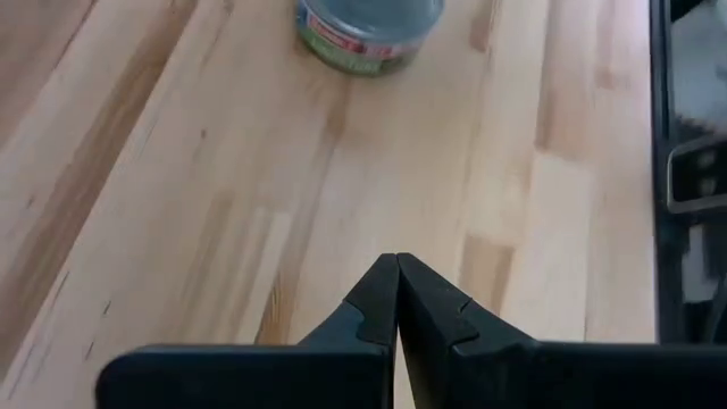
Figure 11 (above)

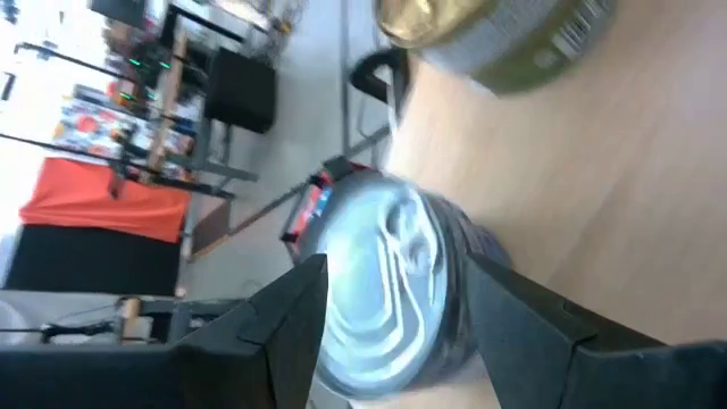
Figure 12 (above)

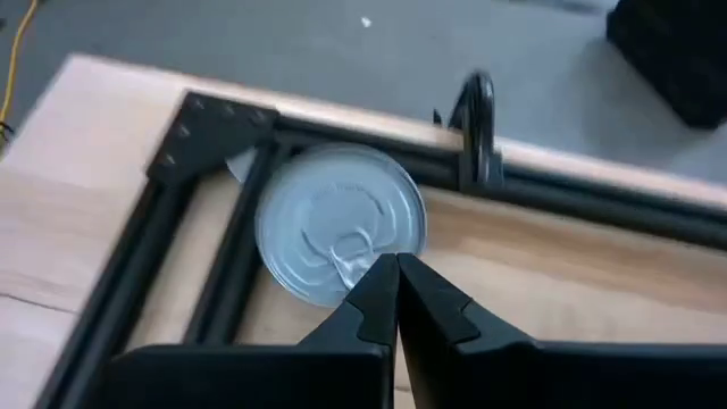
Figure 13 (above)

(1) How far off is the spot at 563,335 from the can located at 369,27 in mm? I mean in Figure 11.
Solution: 200
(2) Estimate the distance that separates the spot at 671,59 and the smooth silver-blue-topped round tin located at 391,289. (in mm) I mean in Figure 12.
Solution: 129
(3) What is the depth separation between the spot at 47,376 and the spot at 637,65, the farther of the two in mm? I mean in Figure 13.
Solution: 1011
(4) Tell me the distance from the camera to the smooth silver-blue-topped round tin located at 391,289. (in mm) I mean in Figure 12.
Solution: 127
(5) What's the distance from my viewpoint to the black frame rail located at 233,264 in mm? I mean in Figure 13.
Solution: 210
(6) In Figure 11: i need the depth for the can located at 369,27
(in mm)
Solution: 191
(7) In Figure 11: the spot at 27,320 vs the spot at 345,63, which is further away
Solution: spot at 345,63
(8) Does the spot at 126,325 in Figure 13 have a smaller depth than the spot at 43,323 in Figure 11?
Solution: No.
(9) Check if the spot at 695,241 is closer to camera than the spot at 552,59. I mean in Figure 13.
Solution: Yes.
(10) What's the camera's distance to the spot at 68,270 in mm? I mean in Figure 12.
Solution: 2047
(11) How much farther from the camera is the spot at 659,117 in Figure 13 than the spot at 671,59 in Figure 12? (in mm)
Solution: 1009
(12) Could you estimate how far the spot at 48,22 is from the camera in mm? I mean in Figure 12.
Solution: 2132
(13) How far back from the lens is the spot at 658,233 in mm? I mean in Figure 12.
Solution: 124
